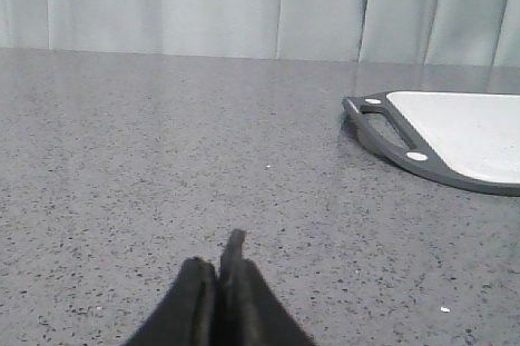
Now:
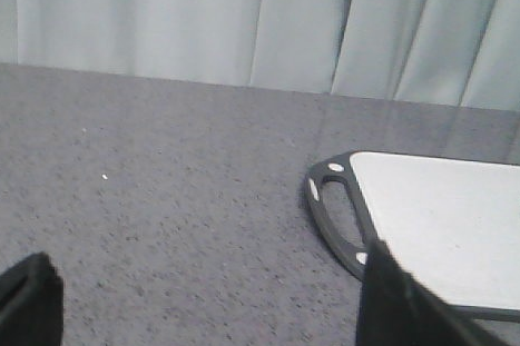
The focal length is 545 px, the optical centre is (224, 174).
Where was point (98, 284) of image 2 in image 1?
[141, 180]
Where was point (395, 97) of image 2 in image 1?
[425, 61]
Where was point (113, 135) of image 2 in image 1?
[145, 90]
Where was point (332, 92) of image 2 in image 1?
[360, 59]
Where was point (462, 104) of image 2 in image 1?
[495, 62]
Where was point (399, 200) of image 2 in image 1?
[443, 120]
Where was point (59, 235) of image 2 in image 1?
[99, 150]
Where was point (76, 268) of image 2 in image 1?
[118, 170]
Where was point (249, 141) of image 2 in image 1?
[282, 90]
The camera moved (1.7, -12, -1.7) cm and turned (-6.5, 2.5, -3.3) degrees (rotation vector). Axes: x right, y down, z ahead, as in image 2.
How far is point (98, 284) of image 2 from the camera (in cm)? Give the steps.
In image 1: (141, 180)
Lens distortion: small
With the camera's turn undone = (141, 180) rotated by (6.5, -2.5, 3.3) degrees = (118, 112)
Parallax in y = 112 - 284 = -172 px
Pixels from centre = 112 - 174 = -62 px
Depth = (focal length * move down - pixels from centre * move ahead) / parallax = (545 * (-12) - (-62) * (-1.7)) / (-172) = (-6540 - 105.4) / (-172) = -6645.4 / (-172) = 38.6 cm
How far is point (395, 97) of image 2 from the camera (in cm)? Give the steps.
In image 1: (425, 61)
Lens distortion: small
With the camera's turn undone = (425, 61) rotated by (6.5, -2.5, 3.3) degrees = (412, 8)
Parallax in y = 8 - 97 = -89 px
Pixels from centre = 8 - 174 = -166 px
Depth = (focal length * move down - pixels from centre * move ahead) / parallax = (545 * (-12) - (-166) * (-1.7)) / (-89) = (-6540 - 282.2) / (-89) = -6822.2 / (-89) = 76.7 cm
